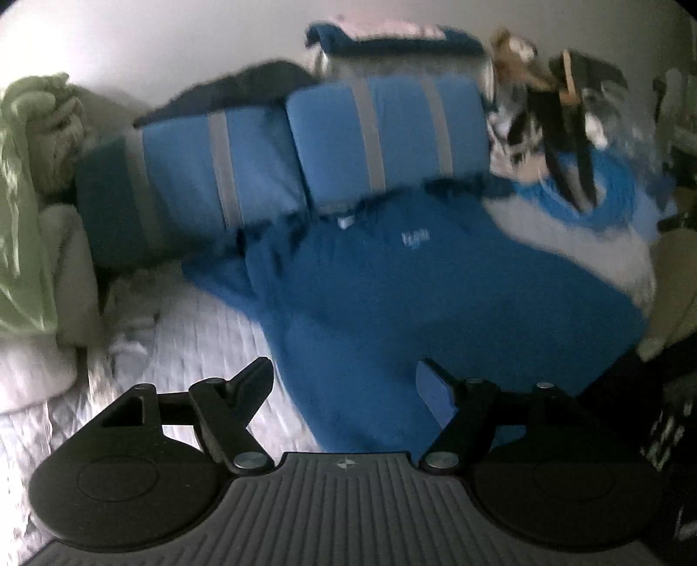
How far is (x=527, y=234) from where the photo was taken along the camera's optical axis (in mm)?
659

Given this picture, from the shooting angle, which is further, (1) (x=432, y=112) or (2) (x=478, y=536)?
(1) (x=432, y=112)

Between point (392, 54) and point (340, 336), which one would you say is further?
point (392, 54)

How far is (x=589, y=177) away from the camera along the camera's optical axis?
691 mm

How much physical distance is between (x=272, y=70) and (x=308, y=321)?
666 mm

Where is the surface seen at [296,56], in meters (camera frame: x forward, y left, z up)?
(0.811, 0.153, 0.733)

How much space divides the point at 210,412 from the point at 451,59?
1.113m

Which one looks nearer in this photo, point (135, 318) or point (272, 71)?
point (135, 318)

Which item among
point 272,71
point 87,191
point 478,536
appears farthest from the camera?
point 272,71

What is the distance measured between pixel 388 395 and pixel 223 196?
557mm

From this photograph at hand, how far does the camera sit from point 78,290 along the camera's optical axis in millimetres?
485

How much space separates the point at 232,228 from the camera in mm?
716

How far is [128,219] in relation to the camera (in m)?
0.600

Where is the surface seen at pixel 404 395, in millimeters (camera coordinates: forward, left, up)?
(388, -72, -126)

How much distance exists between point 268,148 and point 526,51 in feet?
3.357

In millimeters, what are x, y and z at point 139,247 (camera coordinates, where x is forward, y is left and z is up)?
(635, 471, 104)

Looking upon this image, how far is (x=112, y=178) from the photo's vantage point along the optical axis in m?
0.559

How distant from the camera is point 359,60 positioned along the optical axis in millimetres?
739

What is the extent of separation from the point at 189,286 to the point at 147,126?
0.396 meters

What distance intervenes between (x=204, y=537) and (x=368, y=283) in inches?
21.28

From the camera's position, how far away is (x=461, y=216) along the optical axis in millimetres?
695

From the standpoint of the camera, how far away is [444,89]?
29.43 inches

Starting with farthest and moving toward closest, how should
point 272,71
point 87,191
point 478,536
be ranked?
1. point 272,71
2. point 87,191
3. point 478,536
